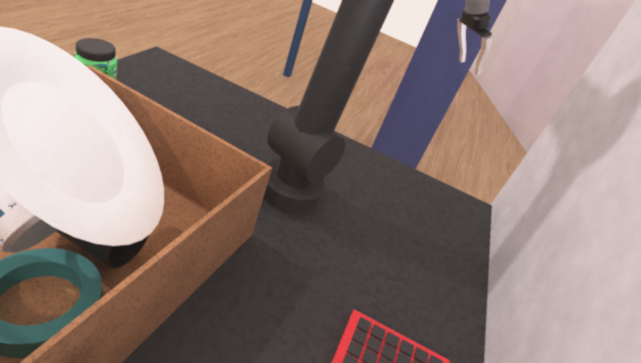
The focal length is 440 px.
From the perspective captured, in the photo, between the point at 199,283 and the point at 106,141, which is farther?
the point at 199,283

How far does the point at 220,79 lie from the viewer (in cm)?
94.2

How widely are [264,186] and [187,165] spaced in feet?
0.403

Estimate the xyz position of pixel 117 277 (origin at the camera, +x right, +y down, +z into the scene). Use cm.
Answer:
(-22.9, 10.9, 49.2)

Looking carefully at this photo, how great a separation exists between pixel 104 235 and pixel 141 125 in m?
0.254

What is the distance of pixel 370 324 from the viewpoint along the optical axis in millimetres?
532

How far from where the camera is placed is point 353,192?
0.766 meters

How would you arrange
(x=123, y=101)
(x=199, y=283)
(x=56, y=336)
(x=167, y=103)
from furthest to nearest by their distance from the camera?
(x=167, y=103)
(x=123, y=101)
(x=199, y=283)
(x=56, y=336)

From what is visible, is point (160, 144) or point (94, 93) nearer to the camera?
point (94, 93)

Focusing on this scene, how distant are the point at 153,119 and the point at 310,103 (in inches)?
8.38

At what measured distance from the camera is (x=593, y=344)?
368 millimetres

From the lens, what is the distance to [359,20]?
0.535 metres

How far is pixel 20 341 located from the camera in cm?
38.7

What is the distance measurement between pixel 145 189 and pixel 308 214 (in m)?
0.269

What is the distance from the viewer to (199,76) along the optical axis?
0.926 meters

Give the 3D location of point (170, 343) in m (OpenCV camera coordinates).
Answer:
(-0.156, 0.169, 0.454)

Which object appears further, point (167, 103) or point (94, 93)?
point (167, 103)

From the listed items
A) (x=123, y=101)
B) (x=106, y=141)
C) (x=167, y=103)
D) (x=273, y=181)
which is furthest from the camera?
(x=167, y=103)

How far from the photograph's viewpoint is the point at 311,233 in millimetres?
651

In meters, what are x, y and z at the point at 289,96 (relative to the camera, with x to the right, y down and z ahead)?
(-0.201, -0.544, 2.789)

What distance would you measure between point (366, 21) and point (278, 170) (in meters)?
0.256

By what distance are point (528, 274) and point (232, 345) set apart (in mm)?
376

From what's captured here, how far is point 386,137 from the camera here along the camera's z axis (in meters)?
2.124
